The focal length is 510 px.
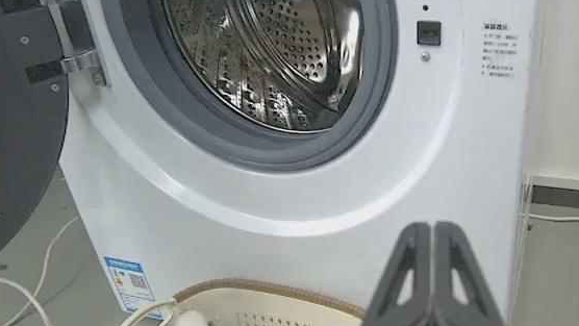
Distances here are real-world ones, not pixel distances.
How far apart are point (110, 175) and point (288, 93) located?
0.324m

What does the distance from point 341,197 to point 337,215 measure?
0.077ft

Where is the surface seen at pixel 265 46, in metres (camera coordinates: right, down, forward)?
(-0.035, -0.190, 0.893)

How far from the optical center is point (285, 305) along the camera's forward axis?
671 mm

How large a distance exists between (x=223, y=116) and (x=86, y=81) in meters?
0.157

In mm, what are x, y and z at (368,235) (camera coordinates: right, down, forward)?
(87, 81, 573)

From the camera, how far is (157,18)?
2.204ft

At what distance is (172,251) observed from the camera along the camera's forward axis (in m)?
0.744

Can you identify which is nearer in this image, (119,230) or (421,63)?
(421,63)

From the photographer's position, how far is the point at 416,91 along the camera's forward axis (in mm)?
491

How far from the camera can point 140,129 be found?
0.692 metres

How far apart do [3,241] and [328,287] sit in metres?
0.361

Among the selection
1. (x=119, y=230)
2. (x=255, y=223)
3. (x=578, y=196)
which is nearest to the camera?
(x=255, y=223)

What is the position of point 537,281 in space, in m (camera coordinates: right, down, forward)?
(0.419, 0.202, 0.803)

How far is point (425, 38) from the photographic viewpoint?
46.3 cm

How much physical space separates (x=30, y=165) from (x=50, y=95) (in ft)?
0.260

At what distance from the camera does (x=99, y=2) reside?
63.4 centimetres

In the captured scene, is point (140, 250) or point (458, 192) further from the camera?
point (140, 250)

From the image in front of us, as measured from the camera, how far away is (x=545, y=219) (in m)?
0.960

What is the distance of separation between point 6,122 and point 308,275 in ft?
1.174

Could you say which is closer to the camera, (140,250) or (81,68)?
(81,68)

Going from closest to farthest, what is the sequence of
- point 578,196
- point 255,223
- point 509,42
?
point 509,42, point 255,223, point 578,196

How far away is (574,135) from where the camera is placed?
2.971 ft
